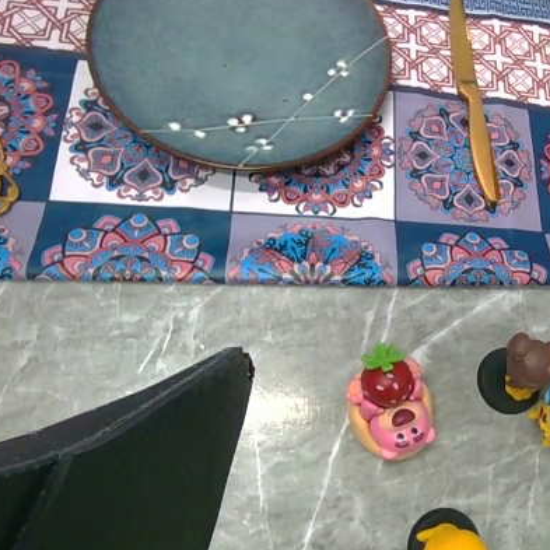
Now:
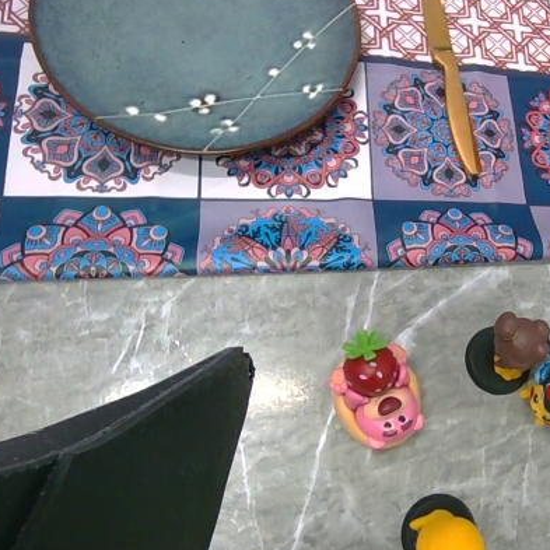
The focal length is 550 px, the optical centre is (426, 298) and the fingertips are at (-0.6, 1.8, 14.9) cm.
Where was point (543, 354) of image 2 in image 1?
out of view
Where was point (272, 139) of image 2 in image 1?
[302, 158]
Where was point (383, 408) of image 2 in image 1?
[396, 419]
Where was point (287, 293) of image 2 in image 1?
[309, 305]
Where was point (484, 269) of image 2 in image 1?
[499, 292]
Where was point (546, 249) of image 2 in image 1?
out of view
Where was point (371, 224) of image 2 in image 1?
[393, 244]
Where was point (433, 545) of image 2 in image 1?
out of view
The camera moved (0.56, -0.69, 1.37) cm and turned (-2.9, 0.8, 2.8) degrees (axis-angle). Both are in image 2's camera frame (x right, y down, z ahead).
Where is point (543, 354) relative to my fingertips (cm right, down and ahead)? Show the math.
Same point in image 1: out of view, so can't triangulate
Estimated depth ~ 32.6 cm
Right of the camera = (x - centre x) * depth / focal length = (543 - 426) * 32.6 / 550 = 6.9 cm
Down from the camera = (y - centre y) * depth / focal length = (354 - 298) * 32.6 / 550 = 3.3 cm
From the fingertips = (right, down, depth) - fingertips = (6.9, 3.3, 32.6) - (-0.6, 1.8, 14.9) = (7.5, 1.5, 17.7) cm
Is that point where the fingertips would close? no
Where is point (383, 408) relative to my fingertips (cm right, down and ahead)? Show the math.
Same point in image 1: (396, 419)
Lens distortion: small
Without the rotation = (396, 419) rotated by (2.9, -0.8, -2.8) degrees = (394, 392)
Disparity in y = 392 - 408 = -16 px
Pixels from centre = 392 - 298 = 94 px
Depth = (focal length * move down - pixels from centre * move ahead) / disparity = (550 * (-0.69) - 94 * 1.37) / (-16) = (-379.5 - 128.78) / (-16) = -508.28 / (-16) = 31.8 cm
Right of the camera = (x - centre x) * depth / focal length = (383 - 426) * 31.8 / 550 = -2.5 cm
Down from the camera = (y - centre y) * depth / focal length = (408 - 298) * 31.8 / 550 = 6.4 cm
From the fingertips = (right, down, depth) - fingertips = (-2.5, 6.4, 31.8) - (-0.6, 1.8, 14.9) = (-1.9, 4.6, 16.9) cm
Is that point where the fingertips would close? no
